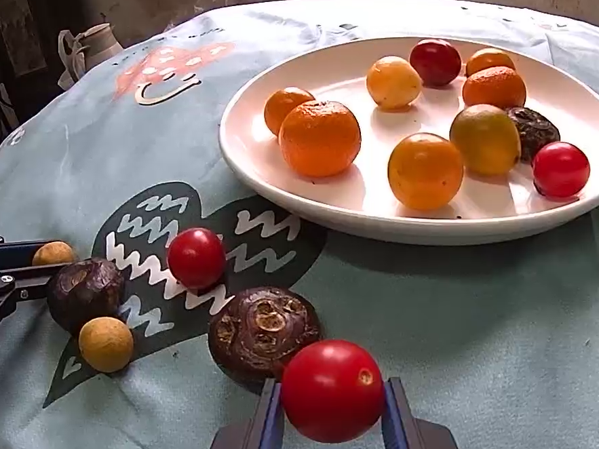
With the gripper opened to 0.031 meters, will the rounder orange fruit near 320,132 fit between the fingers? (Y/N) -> N
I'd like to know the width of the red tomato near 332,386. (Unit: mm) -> About 29 millimeters, judging by the image.
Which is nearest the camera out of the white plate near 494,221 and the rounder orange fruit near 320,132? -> The white plate is nearer.
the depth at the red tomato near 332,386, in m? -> The red tomato near 332,386 sits about 0.111 meters away.
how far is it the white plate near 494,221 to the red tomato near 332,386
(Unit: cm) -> I'd say 9.2 centimeters.
